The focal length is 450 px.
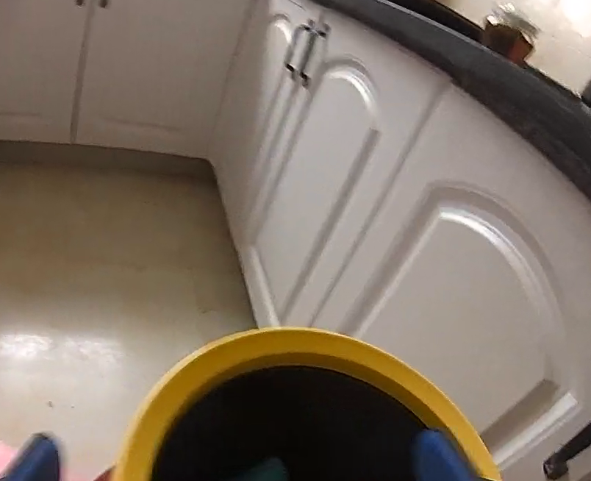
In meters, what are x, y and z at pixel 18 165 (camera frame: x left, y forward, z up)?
(0.817, 1.172, 0.260)

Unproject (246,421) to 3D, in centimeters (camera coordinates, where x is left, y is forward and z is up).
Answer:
(3.5, 32.3, -13.6)

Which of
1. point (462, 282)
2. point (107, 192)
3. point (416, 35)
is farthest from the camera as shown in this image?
point (107, 192)

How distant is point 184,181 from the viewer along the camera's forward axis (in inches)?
54.53

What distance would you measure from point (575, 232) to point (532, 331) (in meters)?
0.089

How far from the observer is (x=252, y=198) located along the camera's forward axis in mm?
1006

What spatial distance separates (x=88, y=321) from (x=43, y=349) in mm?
121

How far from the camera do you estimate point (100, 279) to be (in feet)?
3.166

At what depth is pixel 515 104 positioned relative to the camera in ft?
1.146

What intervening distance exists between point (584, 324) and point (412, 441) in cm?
16.4

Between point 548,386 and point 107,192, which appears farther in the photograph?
point 107,192

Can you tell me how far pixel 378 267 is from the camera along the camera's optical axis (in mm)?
548

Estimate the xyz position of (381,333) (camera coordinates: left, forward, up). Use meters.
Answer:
(-0.103, 0.526, -0.108)

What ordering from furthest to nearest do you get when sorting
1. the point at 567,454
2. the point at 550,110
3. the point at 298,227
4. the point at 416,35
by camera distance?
1. the point at 298,227
2. the point at 416,35
3. the point at 550,110
4. the point at 567,454

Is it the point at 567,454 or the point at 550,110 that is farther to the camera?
the point at 550,110

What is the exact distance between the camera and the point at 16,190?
1.097 meters

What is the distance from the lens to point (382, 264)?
54.3 cm

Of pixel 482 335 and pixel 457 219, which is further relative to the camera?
pixel 457 219

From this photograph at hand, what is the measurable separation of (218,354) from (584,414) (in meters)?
0.275

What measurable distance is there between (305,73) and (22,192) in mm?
843

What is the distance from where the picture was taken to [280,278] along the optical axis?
81.5 centimetres

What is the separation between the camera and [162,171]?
1353 millimetres

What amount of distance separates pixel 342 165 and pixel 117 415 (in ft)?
1.903
